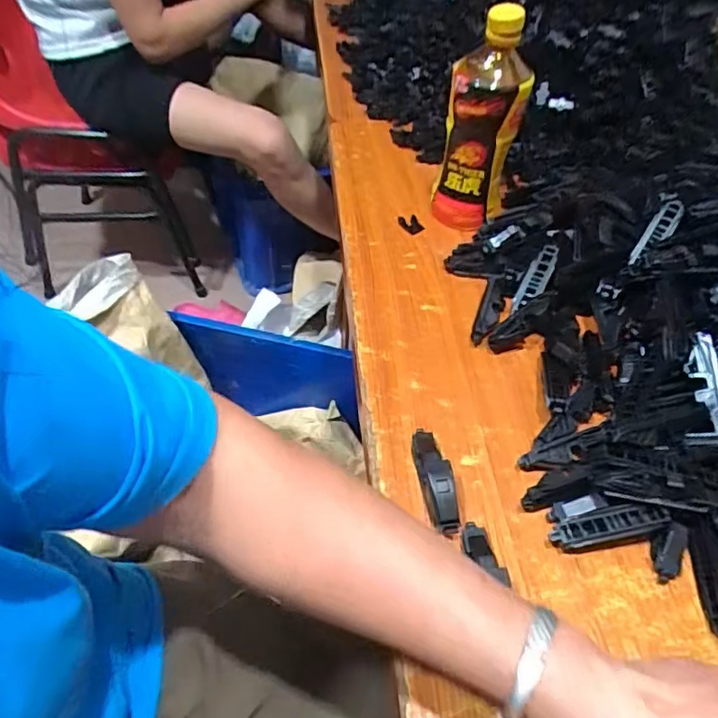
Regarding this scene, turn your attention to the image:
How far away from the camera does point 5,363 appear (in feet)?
0.668

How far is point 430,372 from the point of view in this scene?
0.485 metres

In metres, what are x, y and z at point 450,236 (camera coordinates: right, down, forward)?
(0.094, -0.126, 0.599)

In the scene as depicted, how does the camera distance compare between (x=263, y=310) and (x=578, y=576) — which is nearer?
(x=578, y=576)

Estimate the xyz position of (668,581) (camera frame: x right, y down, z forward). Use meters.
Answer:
(0.202, 0.145, 0.379)

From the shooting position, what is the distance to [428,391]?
47.1cm

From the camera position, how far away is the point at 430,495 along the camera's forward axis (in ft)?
1.313

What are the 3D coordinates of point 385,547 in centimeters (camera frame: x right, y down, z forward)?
(1.3, 9.2, 28.5)

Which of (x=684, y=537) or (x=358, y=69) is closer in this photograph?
(x=684, y=537)

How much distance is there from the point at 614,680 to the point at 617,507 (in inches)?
6.07

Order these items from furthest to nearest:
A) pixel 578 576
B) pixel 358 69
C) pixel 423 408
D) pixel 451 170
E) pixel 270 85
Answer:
pixel 270 85 > pixel 358 69 > pixel 451 170 > pixel 423 408 > pixel 578 576

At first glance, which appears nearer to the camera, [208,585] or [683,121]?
[208,585]

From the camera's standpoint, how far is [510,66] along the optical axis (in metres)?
0.507

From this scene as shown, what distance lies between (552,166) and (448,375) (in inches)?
13.53

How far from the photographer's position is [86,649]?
0.968 feet

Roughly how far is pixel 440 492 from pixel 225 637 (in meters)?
0.206

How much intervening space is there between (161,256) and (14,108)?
41.6 cm

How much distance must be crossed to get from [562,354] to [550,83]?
0.378 m

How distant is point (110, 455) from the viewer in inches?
9.62

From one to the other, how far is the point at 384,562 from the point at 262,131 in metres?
0.878

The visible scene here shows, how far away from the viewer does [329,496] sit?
0.976 ft

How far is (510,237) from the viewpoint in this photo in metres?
0.557

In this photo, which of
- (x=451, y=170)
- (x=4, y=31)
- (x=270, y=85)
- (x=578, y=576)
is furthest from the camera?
(x=270, y=85)
